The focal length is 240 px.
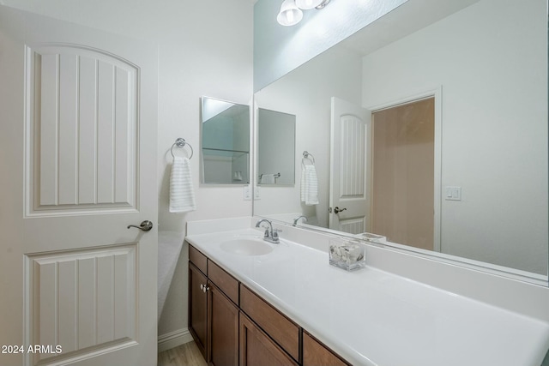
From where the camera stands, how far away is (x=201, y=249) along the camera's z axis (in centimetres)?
141

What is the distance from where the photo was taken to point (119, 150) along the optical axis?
4.40 feet

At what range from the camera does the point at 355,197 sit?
1259 millimetres

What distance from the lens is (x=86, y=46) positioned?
1.25 metres

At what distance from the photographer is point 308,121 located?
1564 mm

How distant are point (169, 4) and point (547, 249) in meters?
2.28

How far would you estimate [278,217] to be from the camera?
1755 millimetres

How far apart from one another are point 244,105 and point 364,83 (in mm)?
1041

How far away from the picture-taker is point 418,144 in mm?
1004

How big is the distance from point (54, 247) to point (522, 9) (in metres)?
2.14

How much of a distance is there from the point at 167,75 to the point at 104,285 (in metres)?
1.36

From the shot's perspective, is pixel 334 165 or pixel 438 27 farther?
pixel 334 165

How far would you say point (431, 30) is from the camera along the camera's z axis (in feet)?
3.11

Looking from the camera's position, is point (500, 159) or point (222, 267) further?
point (222, 267)

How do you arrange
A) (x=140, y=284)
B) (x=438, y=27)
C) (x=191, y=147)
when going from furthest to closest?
(x=191, y=147) → (x=140, y=284) → (x=438, y=27)

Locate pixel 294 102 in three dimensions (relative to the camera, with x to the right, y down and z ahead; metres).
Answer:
(0.14, -0.57, 1.68)

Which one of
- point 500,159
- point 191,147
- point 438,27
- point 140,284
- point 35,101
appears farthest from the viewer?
point 191,147

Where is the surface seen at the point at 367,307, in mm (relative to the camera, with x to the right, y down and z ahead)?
(280, 375, 714)

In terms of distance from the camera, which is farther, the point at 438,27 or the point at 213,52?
the point at 213,52

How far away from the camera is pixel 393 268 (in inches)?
38.6

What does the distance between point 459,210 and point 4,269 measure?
2004 millimetres

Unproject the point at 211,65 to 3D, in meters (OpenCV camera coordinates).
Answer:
(-0.48, -0.89, 1.79)

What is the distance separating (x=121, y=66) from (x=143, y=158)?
0.52 meters
